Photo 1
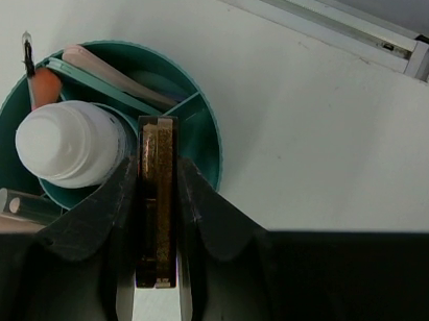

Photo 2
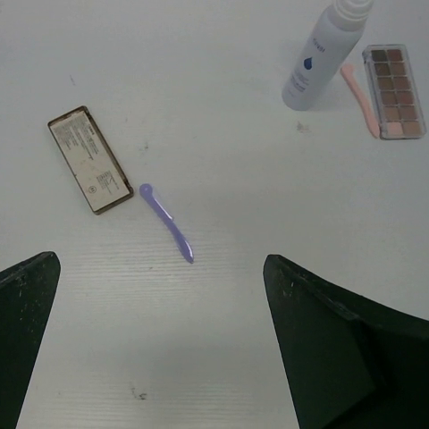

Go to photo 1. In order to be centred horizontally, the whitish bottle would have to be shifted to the right.
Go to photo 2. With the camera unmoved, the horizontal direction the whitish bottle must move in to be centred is left.
